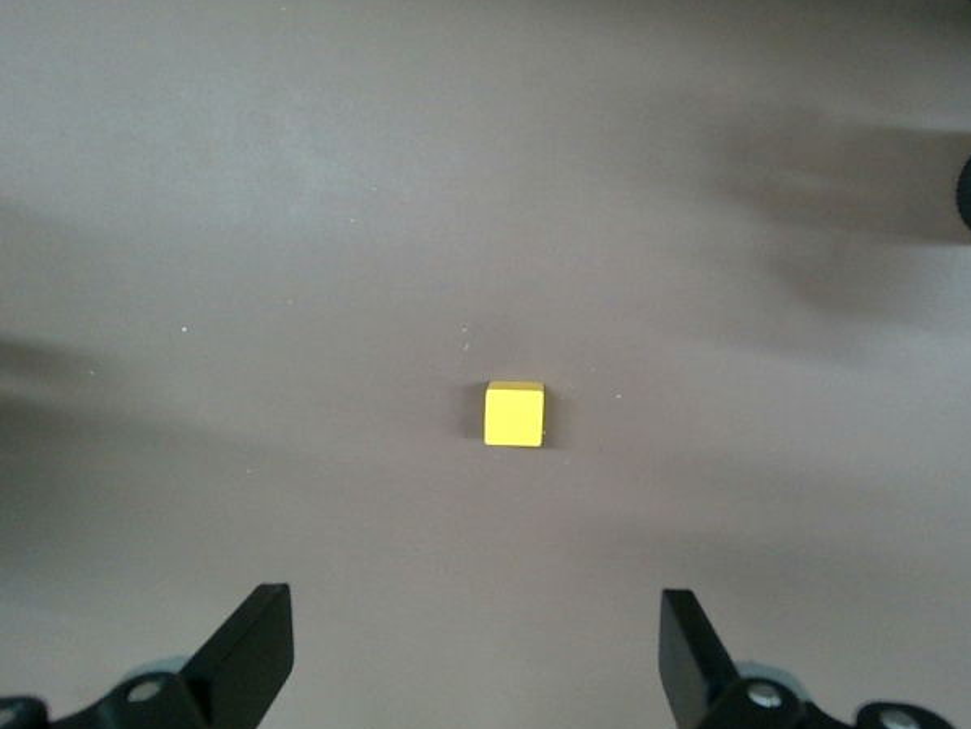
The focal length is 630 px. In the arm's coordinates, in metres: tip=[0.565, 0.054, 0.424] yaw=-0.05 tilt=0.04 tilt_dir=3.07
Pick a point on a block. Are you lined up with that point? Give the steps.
Block: at (515, 416)
Where the gripper would land: (523, 395)
Gap right in the image: about -0.006 m
Gap up in the image: about -0.018 m
Image right, in the arm's axes = (cos(yaw), sin(yaw)) = (cos(-0.05), sin(-0.05)) = (0.999, -0.050)
Image up, in the arm's axes = (-sin(yaw), cos(yaw)) = (0.050, 0.999)
Move = gap right * image right + gap up * image up = -0.006 * (0.999, -0.050) + (-0.018) * (0.050, 0.999) = (-0.007, -0.018) m
Target = tip + move = (0.565, 0.054) + (-0.007, -0.018) = (0.558, 0.036) m
Distance to move = sqrt((-0.007)^2 + (-0.018)^2) = 0.019 m
Lined up (within 0.02 m)? 0.019 < 0.02, so yes
